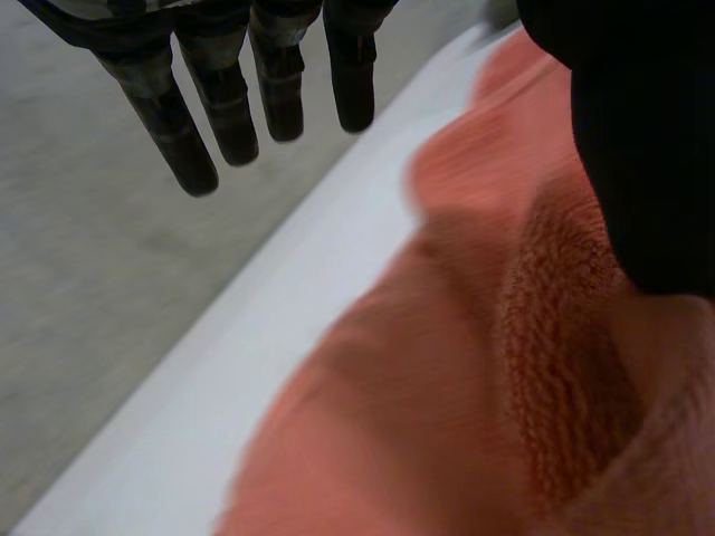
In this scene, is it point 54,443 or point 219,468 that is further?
point 54,443

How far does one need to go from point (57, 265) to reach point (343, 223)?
0.358 m

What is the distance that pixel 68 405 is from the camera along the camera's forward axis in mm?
515

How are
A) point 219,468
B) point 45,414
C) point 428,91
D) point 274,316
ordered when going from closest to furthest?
point 219,468 → point 274,316 → point 45,414 → point 428,91

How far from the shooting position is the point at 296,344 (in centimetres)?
29.5

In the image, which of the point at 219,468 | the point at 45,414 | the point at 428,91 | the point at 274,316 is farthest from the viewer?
the point at 428,91

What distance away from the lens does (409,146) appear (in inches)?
18.00

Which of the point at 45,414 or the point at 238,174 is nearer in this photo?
the point at 45,414

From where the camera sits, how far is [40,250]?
0.508m

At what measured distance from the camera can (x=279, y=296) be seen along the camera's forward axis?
0.394 m

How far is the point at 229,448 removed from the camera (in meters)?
0.254

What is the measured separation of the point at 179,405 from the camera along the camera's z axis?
1.224 feet

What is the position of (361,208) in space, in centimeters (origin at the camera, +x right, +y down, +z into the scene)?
(0.3, -6.0, 41.8)

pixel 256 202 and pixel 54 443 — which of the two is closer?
pixel 54 443

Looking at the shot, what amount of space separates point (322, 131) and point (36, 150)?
1.287 ft

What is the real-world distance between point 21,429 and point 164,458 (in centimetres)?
30.3

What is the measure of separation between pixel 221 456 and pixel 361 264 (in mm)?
152

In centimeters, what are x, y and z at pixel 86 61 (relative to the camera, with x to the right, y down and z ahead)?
(-34.1, -26.3, 54.4)

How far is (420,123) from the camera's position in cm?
49.9

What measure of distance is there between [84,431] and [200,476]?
364 mm

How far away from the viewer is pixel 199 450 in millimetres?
280

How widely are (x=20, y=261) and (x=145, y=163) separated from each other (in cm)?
18.6

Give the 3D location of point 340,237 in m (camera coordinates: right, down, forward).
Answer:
(-0.017, -0.031, 0.398)
